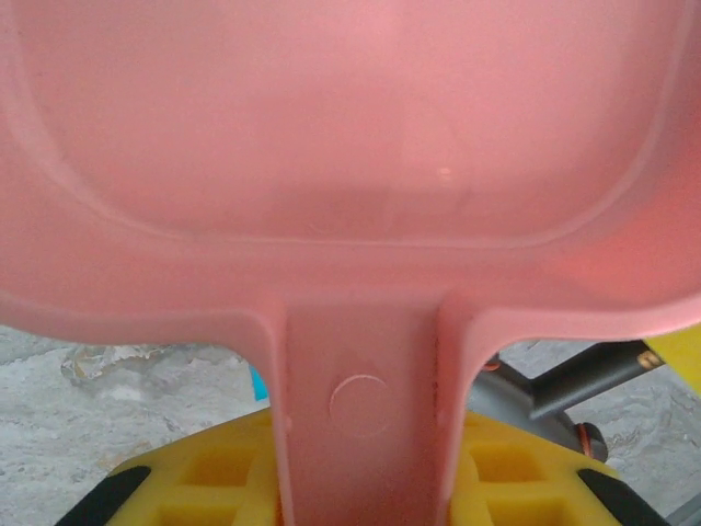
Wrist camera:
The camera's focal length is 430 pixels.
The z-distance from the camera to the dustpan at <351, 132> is 84mm.
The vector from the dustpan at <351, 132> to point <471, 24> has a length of 30mm.
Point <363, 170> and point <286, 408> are 48mm apart.
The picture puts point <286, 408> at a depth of 59mm.
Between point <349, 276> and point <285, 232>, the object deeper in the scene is point <285, 232>.
